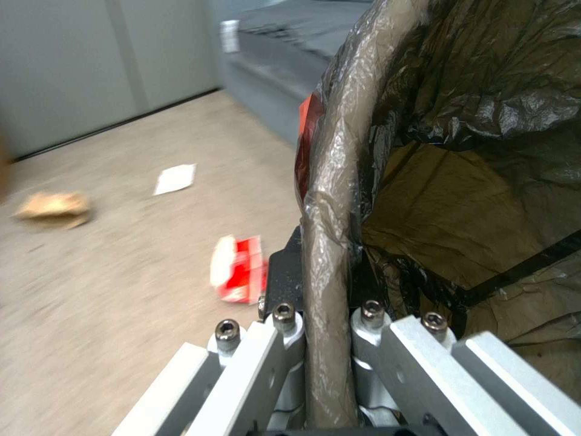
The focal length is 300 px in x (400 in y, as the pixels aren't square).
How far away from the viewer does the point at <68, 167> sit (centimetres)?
Around 101.4 centimetres.
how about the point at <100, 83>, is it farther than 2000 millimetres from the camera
nope
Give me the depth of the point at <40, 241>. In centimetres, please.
Around 75.5 centimetres.
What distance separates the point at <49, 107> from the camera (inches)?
Looks like 44.5 inches.
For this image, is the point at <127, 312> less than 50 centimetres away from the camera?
nope
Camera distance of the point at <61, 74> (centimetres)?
Maybe 111.7 centimetres.
